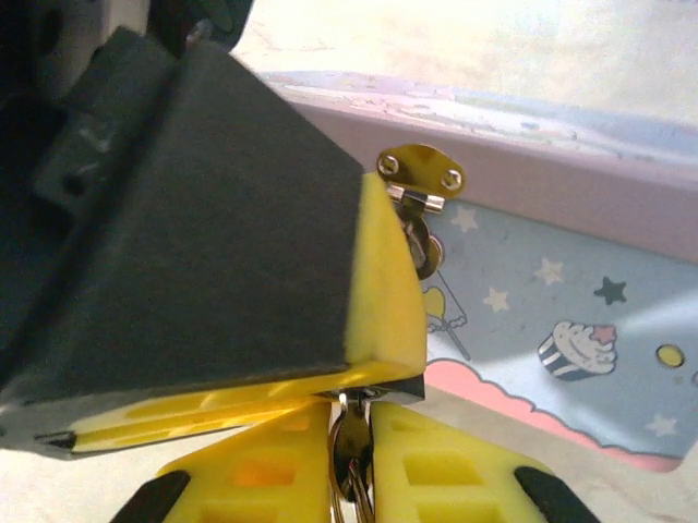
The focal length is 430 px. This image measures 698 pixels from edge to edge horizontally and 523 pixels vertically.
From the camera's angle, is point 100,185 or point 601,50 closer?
point 100,185

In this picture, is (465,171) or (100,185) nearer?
(100,185)

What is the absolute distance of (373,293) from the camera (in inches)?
2.46

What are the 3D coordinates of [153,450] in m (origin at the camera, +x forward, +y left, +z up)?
(0.176, 0.079, -0.078)

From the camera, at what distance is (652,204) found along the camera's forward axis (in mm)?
84

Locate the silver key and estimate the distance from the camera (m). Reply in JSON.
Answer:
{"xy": [350, 454], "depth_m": 0.079}

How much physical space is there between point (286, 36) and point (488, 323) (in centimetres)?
40.5

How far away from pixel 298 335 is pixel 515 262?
0.070 meters

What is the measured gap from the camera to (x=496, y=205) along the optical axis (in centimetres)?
10.0

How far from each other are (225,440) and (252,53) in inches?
16.12

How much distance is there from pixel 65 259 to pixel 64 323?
1.0 cm

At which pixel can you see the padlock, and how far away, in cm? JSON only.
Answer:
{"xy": [408, 390], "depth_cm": 8.4}

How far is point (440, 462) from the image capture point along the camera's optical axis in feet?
0.235

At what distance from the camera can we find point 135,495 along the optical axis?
5.9 cm

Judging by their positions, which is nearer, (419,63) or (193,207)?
(193,207)

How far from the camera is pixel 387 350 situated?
6.4 centimetres

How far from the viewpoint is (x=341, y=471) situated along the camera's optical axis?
0.259ft

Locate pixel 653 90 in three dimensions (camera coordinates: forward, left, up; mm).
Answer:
(314, -229, 127)

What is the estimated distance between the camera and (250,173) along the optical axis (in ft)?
0.195
